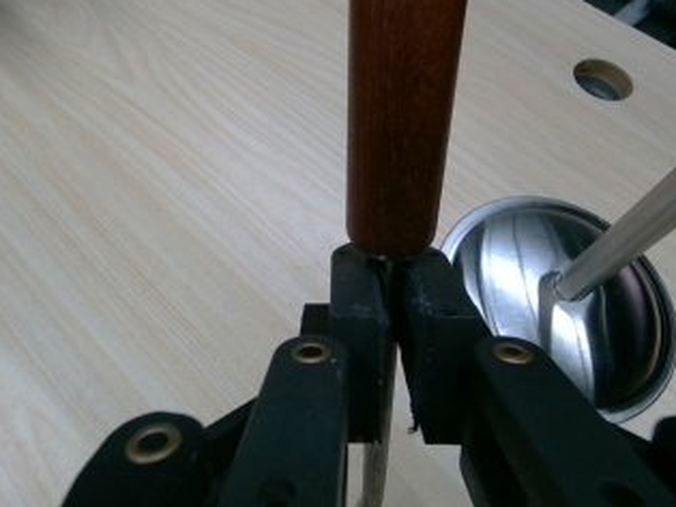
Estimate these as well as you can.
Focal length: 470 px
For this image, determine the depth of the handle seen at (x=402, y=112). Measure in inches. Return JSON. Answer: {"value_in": 3.0}
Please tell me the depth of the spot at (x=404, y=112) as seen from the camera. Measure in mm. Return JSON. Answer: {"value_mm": 75}
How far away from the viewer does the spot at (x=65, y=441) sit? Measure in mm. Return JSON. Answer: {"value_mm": 230}
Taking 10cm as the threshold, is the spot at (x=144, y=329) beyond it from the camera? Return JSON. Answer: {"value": true}
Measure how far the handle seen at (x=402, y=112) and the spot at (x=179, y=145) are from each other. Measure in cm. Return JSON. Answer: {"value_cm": 28.0}
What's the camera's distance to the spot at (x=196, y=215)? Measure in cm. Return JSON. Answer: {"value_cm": 29.6}
